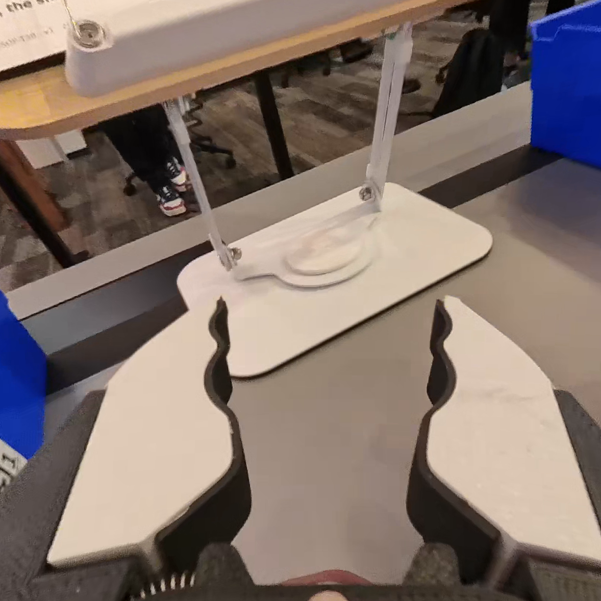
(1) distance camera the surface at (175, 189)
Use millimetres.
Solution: Estimated at 2330 millimetres.
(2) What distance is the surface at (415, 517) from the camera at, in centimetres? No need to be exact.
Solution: It's about 7 centimetres away.
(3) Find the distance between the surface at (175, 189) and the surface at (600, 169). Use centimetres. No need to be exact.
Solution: It comes to 223 centimetres.
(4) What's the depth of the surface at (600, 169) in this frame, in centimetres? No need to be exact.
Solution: 35 centimetres from the camera.
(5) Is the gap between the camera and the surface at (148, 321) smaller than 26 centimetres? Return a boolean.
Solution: False
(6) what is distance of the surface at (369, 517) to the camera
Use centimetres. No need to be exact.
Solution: About 18 centimetres from the camera.
